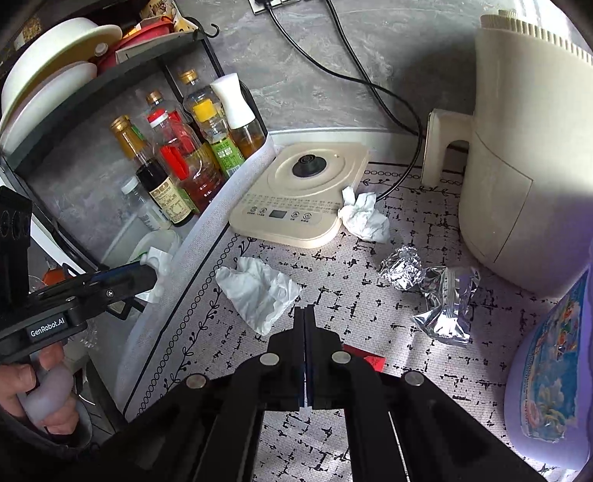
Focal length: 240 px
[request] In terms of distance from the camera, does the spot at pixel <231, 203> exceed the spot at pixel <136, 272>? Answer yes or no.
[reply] yes
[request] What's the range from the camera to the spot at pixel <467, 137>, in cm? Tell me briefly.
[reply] 19 cm from the camera.
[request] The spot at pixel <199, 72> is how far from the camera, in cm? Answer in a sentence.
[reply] The camera is 37 cm from the spot at pixel <199, 72>.
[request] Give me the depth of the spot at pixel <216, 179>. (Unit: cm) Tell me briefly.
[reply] About 40 cm from the camera.
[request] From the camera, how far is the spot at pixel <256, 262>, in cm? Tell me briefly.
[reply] Depth: 29 cm.
